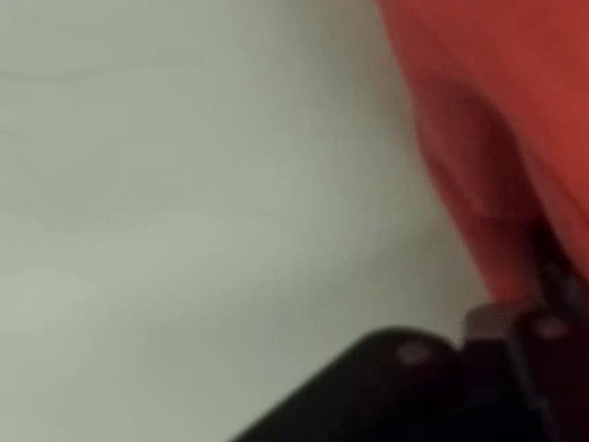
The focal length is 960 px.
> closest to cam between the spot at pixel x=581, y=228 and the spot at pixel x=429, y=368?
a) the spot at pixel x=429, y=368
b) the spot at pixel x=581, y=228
a
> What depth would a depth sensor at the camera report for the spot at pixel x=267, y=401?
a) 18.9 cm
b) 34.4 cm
a
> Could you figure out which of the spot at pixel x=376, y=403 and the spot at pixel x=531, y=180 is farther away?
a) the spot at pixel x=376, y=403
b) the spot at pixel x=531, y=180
b
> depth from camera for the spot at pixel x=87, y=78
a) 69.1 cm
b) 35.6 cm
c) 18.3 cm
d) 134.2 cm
c
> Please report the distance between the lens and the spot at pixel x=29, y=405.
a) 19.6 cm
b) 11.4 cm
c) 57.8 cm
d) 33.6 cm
a
